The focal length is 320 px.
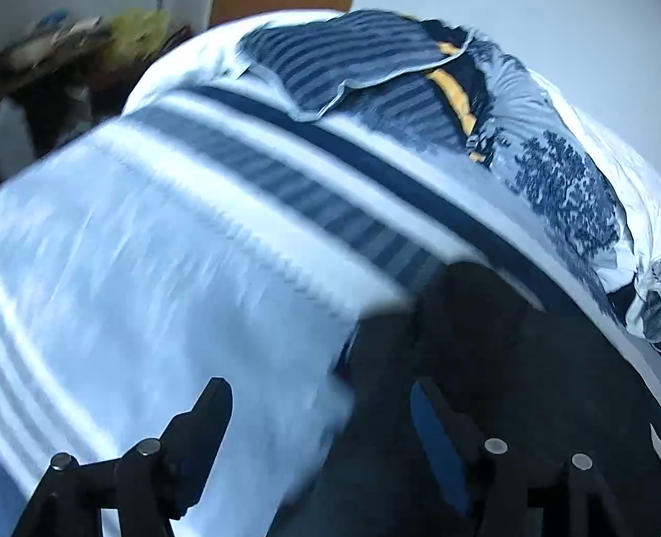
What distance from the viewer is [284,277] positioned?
1.015 feet

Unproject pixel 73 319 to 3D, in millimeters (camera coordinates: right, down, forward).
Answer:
(-222, 39, 209)

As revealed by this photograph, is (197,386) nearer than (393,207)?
Yes

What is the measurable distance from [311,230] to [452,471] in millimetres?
316

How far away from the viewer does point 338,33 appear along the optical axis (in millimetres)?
585

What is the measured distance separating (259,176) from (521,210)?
559mm

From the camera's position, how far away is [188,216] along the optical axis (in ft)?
1.070

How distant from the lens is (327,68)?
0.557 metres

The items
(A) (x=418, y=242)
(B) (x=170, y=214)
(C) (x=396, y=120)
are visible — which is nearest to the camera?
(B) (x=170, y=214)

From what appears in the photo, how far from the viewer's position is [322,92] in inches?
22.28

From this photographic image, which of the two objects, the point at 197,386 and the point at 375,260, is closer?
the point at 197,386

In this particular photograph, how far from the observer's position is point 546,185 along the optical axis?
1.978 feet

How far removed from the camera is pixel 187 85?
0.608 metres

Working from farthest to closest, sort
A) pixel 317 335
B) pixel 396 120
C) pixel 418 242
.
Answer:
pixel 396 120
pixel 418 242
pixel 317 335

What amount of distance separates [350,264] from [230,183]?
0.605 feet

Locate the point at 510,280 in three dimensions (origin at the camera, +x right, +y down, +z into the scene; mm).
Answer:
(269, 12, 426)

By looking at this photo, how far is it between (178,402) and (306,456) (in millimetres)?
104

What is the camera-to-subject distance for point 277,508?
0.174m

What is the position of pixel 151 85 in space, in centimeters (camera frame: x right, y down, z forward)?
(-41.5, -44.7, 58.5)

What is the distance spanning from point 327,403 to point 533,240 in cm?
54.0

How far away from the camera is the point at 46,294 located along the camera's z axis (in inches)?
8.35

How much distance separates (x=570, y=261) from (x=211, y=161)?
2.360ft

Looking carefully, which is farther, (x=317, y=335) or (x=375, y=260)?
(x=375, y=260)
